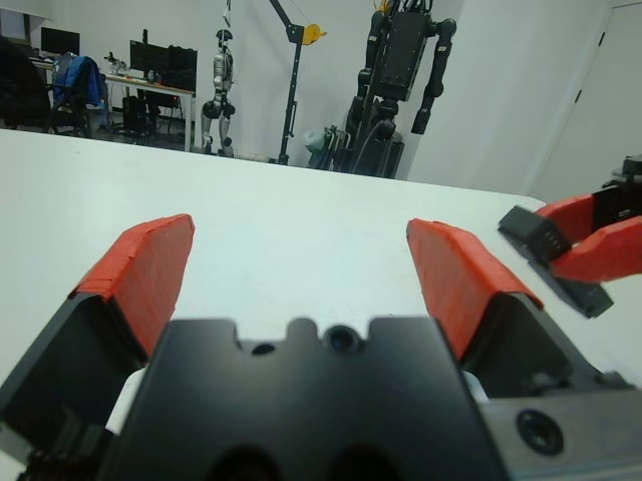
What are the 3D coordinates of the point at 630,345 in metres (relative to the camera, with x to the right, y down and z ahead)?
(0.299, 0.084, 0.264)

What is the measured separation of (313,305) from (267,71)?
2.103m

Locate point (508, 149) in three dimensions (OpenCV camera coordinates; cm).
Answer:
(137.4, -69.3, 201.3)

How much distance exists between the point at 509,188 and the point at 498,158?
24.2 cm

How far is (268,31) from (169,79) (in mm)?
955

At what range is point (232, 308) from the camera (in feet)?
0.688

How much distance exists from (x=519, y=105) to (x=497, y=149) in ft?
0.919

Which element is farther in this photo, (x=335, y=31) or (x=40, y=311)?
(x=335, y=31)

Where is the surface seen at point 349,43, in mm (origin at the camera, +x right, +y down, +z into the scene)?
(310, -1399, 2006)

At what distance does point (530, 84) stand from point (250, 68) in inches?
68.85

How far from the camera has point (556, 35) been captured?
171.4 centimetres

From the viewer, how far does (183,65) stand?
7.482 feet

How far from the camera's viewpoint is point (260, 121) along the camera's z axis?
6.793 ft

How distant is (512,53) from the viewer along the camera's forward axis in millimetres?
1769

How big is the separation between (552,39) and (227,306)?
251.6 cm

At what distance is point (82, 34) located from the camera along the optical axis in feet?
7.660

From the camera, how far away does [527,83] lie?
183.7cm

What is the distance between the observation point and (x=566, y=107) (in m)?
1.886

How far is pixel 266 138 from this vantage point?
83.75 inches
